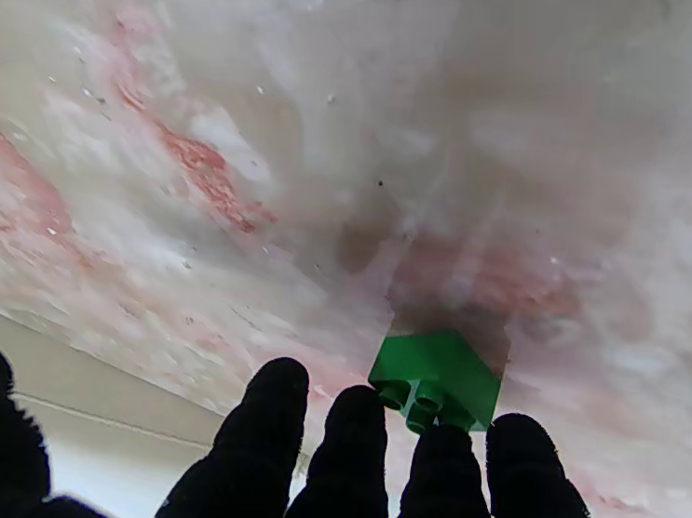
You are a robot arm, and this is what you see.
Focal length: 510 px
Of the spot at (577, 367) and the small green block at (436, 380), the shallower in depth is the small green block at (436, 380).
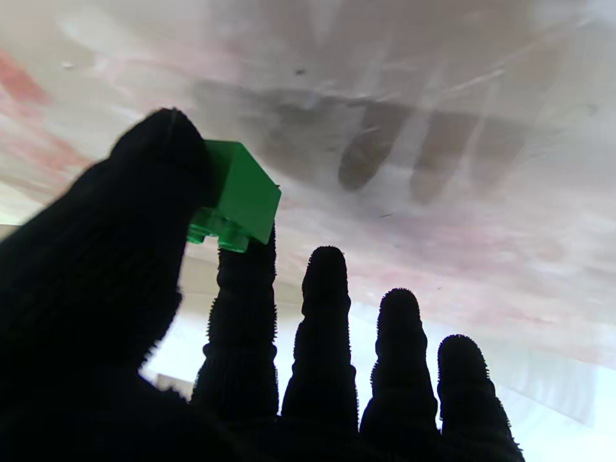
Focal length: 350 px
Of the green brick at (238, 196) and the spot at (551, 398), the shallower in depth is the green brick at (238, 196).
